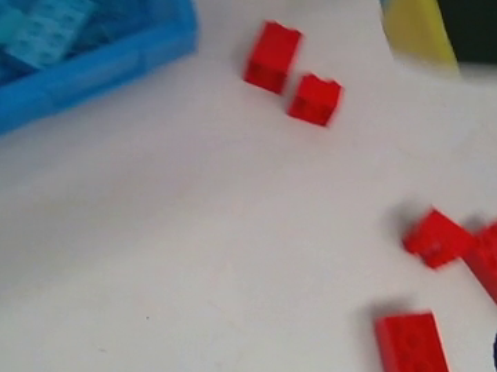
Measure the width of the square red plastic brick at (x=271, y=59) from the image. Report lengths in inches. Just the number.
1.2
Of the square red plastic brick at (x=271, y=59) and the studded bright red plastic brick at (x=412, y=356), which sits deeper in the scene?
square red plastic brick
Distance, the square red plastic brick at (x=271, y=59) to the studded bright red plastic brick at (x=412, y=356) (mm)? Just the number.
211
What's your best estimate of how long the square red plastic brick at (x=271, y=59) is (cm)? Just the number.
4.8
